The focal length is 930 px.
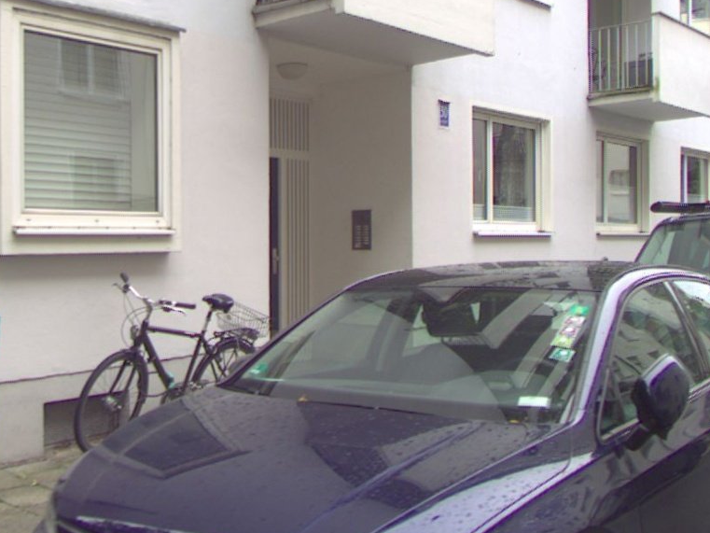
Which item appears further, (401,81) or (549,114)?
(549,114)

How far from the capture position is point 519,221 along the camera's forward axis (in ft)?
38.3

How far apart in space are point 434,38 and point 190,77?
2.63m

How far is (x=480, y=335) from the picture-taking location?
5.65m

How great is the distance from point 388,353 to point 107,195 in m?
2.82

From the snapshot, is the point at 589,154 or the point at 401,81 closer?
the point at 401,81

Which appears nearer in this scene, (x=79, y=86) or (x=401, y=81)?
(x=79, y=86)

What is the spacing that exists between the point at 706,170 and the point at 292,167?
1035 cm

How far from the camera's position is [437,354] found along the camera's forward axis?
15.8ft

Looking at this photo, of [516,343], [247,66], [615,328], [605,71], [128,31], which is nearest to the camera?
[615,328]

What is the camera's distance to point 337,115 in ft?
33.1

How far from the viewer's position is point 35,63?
6086 mm

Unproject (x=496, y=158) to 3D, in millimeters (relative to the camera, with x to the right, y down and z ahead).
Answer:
(1556, -1198, 11223)

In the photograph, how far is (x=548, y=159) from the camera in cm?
1223

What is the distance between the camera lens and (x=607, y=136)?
45.6ft

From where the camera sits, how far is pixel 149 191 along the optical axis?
680 cm

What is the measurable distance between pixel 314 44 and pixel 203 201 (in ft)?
6.69

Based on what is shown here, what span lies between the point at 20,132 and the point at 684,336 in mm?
4163

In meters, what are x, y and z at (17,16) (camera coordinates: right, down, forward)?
(-2.10, -1.51, 5.49)

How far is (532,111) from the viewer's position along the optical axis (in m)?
11.7

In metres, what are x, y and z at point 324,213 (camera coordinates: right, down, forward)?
(-0.36, -0.55, 10.23)

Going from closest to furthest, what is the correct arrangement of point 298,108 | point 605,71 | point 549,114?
point 298,108 < point 549,114 < point 605,71

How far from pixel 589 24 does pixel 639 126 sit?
217 centimetres
